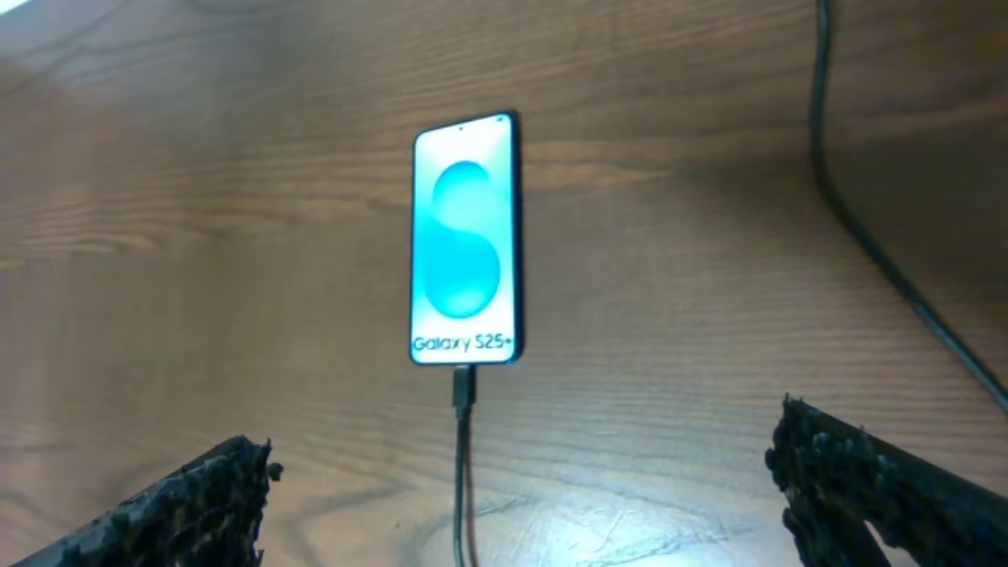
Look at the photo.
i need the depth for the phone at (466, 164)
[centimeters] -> 33.0
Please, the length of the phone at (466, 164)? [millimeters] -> 156
